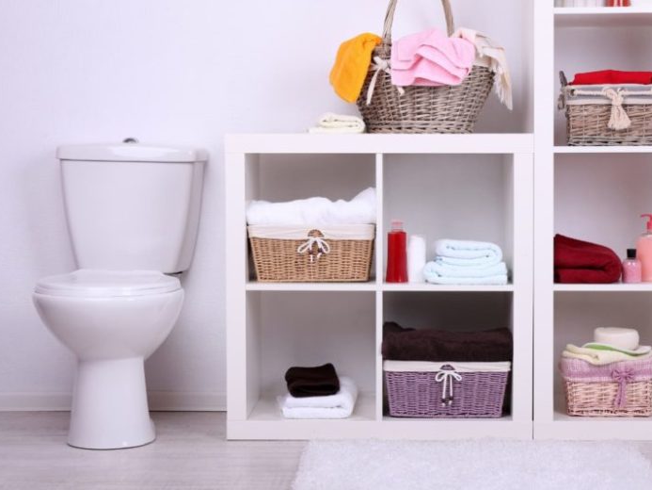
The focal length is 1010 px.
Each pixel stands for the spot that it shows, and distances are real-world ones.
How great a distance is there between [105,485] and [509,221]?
4.20 ft

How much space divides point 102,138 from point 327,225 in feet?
2.69

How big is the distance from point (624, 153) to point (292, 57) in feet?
3.31

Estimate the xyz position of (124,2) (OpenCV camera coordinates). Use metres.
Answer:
(-0.61, -0.73, 3.04)

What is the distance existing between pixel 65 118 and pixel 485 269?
135 centimetres

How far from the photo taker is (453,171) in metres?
3.02

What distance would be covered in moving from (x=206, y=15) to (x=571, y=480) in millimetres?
1693

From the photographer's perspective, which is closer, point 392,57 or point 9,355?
point 392,57

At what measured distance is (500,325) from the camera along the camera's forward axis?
9.94 ft

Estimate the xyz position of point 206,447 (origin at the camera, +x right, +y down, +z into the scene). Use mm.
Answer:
(-312, 528, 2642)

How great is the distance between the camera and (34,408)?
3.12 m

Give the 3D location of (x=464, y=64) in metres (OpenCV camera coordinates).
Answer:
(0.36, -0.47, 2.63)

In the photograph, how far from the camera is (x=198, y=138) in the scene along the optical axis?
3047 mm

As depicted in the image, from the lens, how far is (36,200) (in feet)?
10.1

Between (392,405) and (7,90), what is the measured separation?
1500 millimetres

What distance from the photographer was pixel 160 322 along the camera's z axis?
259 centimetres

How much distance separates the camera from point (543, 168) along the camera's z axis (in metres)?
2.65

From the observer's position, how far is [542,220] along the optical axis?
2.66m

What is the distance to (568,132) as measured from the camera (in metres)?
2.72

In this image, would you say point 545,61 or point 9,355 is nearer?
point 545,61
